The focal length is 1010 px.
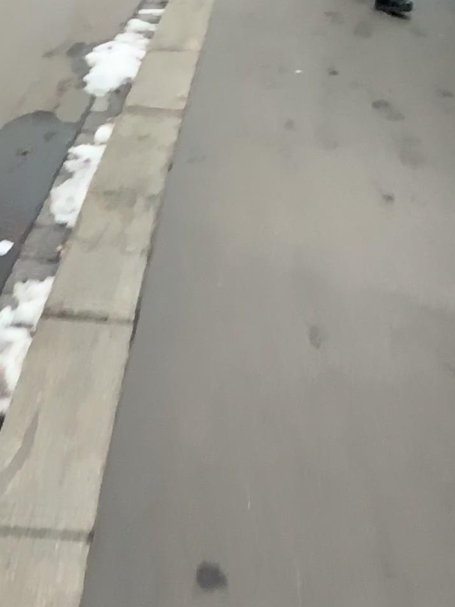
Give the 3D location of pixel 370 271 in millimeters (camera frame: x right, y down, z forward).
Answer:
(401, -87, 2894)

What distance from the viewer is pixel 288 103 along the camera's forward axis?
161 inches

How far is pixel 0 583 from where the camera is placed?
1.74m

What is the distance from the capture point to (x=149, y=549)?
6.05ft

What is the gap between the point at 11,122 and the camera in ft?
13.1

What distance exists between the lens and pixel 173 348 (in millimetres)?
2467

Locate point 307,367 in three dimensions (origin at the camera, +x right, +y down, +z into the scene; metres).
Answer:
(0.19, 0.15, 2.43)

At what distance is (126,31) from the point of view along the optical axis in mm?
5011

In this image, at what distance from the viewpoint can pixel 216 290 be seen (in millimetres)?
2735

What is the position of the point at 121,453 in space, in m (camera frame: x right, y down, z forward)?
(-0.22, 0.31, 2.09)

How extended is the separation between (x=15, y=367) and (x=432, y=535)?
1075 mm

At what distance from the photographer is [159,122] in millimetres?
3829

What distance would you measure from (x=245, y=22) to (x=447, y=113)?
138cm

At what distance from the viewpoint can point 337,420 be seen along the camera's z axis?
2.25 metres
